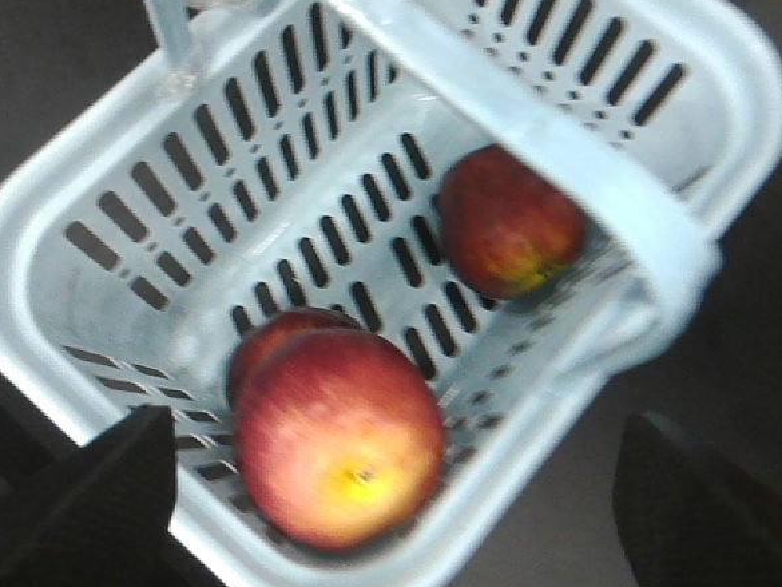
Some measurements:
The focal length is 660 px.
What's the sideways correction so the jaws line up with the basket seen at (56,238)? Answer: 0.120 metres left
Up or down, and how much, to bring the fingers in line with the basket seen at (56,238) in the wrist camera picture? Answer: 0.005 metres up
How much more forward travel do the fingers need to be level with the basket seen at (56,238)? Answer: 0.121 metres
